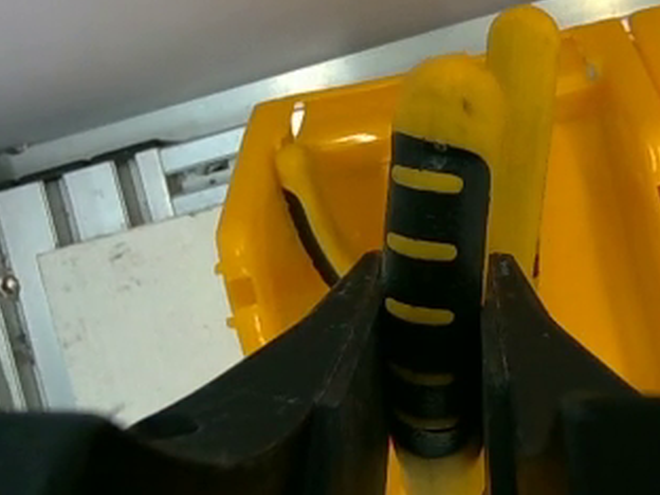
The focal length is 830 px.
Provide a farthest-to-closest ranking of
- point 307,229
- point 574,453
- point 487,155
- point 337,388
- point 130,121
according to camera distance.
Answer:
point 130,121, point 307,229, point 487,155, point 337,388, point 574,453

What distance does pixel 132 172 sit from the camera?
331mm

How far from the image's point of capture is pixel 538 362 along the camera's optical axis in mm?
92

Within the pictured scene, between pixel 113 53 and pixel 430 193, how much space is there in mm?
164

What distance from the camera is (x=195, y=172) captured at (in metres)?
0.33

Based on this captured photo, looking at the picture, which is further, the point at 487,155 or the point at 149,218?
the point at 149,218

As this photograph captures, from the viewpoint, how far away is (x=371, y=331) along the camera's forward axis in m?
0.11

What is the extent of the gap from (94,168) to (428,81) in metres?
0.24

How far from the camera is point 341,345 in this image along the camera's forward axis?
10.1 cm

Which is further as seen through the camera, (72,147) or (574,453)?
(72,147)

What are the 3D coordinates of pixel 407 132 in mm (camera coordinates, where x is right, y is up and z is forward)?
(11, 16, 117)

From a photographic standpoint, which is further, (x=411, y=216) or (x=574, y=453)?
(x=411, y=216)

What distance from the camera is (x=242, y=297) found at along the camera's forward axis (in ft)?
0.73

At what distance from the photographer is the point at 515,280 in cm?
12.5

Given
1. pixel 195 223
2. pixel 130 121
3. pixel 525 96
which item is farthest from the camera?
pixel 130 121

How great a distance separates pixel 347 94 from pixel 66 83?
0.298ft

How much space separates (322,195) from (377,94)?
35 mm

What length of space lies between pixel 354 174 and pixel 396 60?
72 millimetres

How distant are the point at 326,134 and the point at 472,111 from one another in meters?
0.14

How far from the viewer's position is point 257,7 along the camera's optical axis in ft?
0.77

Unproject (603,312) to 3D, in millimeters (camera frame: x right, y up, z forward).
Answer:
(89, -21, 262)

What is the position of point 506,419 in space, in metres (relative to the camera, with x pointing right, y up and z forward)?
(0.016, -0.016, 0.077)

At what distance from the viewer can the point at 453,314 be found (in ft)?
0.39
